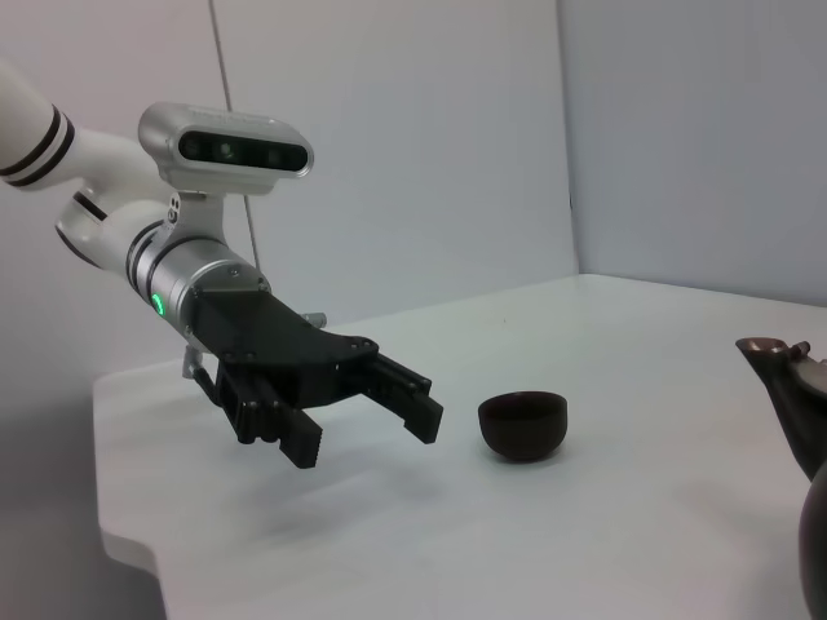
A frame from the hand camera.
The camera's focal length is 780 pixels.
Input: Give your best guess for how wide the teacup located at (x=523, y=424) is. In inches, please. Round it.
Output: around 2 in
